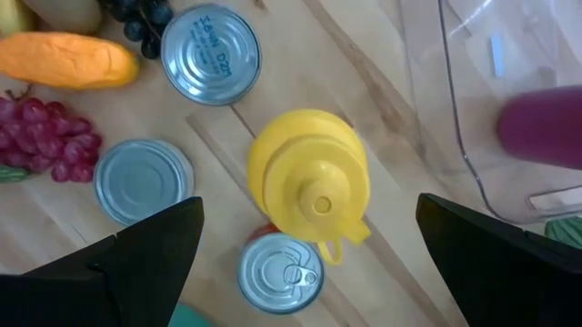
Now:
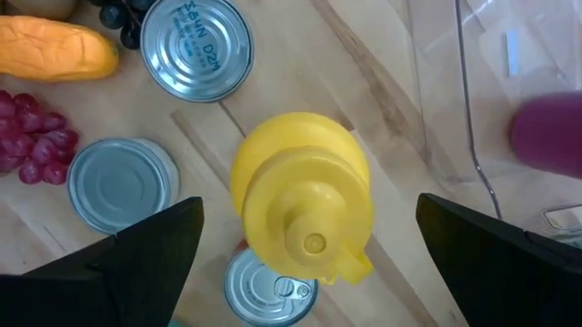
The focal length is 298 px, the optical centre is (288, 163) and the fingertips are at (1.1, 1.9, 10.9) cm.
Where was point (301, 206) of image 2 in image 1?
[310, 178]
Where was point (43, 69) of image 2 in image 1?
[74, 78]
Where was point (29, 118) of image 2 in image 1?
[60, 123]
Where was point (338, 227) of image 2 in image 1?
[341, 194]
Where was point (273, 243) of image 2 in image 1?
[288, 210]
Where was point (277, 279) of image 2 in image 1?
[287, 267]
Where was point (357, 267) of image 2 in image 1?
[358, 228]
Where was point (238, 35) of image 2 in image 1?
[248, 45]
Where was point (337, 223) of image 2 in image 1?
[340, 191]
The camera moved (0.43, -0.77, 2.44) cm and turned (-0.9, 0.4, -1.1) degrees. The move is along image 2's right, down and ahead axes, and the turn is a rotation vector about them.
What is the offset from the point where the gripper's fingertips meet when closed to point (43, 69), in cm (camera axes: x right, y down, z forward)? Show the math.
Same point in image 1: (74, 78)
Lens distortion: small
With the camera's turn undone = (74, 78) rotated by (0.9, -0.4, 1.1) degrees = (72, 68)
Parallax in x = 72 − 43 = 29 px
Pixels from centre = 72 − 288 = -216 px
Depth = (focal length × move right − pixels from centre × move ahead) ÷ parallax = (298 × 0.43 − (-216) × 2.44) ÷ 29 = (128.14 − (-527.04)) ÷ 29 = 655.18 ÷ 29 = 22.6 cm
Right of the camera ≈ -18.9 cm
Down from the camera ≈ -7.3 cm
Offset = (right, down, depth) − fingertips = (-18.9, -7.3, 22.6) − (1.1, 1.9, 10.9) = (-20.0, -9.2, 11.7) cm
Between the fingers? no
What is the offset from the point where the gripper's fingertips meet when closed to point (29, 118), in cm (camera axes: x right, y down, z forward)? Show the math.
Same point in image 1: (60, 123)
Lens distortion: small
With the camera's turn undone = (60, 123) rotated by (0.9, -0.4, 1.1) degrees = (57, 114)
Parallax in x = 57 − 29 = 28 px
Pixels from centre = 57 − 288 = -231 px
Depth = (focal length × move right − pixels from centre × move ahead) ÷ parallax = (298 × 0.43 − (-231) × 2.44) ÷ 28 = (128.14 − (-563.64)) ÷ 28 = 691.78 ÷ 28 = 24.7 cm
Right of the camera ≈ -21.8 cm
Down from the camera ≈ -3.8 cm
Offset = (right, down, depth) − fingertips = (-21.8, -3.8, 24.7) − (1.1, 1.9, 10.9) = (-22.9, -5.7, 13.8) cm
Between the fingers? no
